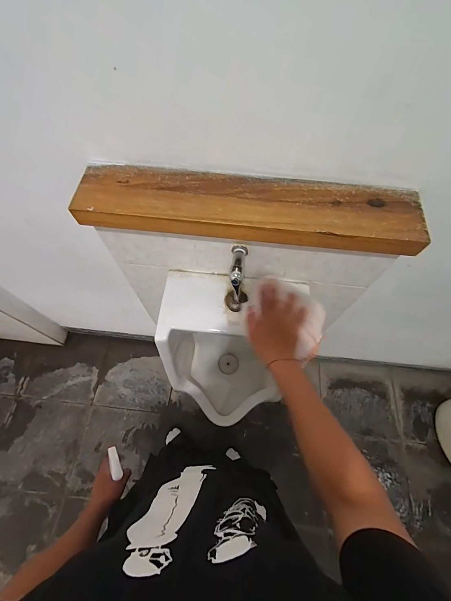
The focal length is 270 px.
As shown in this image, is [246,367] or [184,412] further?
[184,412]

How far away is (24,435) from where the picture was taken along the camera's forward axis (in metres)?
1.374

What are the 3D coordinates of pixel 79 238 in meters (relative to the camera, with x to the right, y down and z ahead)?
(-0.675, -0.288, 1.248)

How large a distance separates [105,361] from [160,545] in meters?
1.440

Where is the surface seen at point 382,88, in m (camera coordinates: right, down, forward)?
(0.333, -0.453, 0.576)

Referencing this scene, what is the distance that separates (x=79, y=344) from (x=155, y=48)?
1.470m

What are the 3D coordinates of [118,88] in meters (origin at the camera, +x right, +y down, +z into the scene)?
(-0.184, -0.366, 0.466)

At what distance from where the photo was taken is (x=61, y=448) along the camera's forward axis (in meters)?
1.351

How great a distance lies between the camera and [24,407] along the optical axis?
1436 mm

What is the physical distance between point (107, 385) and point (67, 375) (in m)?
0.242

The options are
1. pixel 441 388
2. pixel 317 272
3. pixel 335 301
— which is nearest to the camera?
pixel 317 272

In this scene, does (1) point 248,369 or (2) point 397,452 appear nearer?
(1) point 248,369

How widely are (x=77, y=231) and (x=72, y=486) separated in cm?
120.6

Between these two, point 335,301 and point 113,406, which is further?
point 113,406

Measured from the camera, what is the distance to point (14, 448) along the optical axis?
1329 mm

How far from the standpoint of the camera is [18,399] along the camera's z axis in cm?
144.9

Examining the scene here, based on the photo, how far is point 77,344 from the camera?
5.116 feet

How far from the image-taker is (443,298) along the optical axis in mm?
1063

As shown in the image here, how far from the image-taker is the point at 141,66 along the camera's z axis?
48.0 centimetres

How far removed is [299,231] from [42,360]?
164.6 centimetres

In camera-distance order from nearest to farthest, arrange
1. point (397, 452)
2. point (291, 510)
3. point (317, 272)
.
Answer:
point (317, 272) < point (291, 510) < point (397, 452)

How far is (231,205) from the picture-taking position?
18.06 inches

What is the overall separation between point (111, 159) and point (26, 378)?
150.2cm
